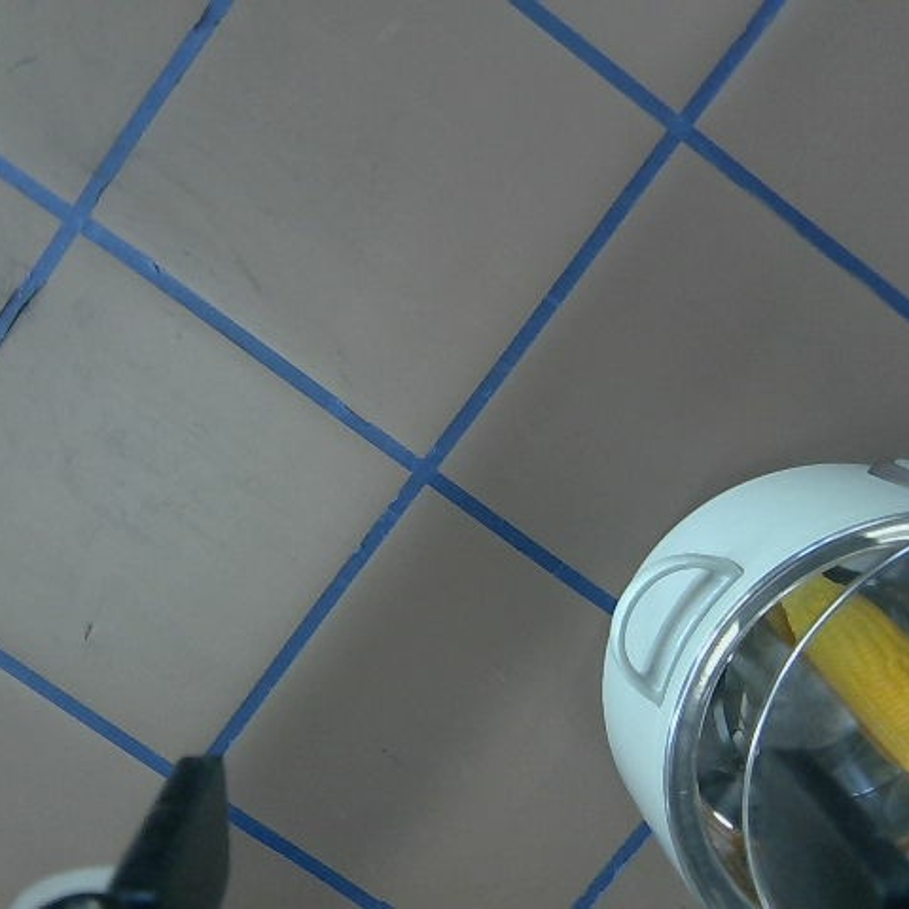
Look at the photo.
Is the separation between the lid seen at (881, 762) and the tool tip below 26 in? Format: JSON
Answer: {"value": true}
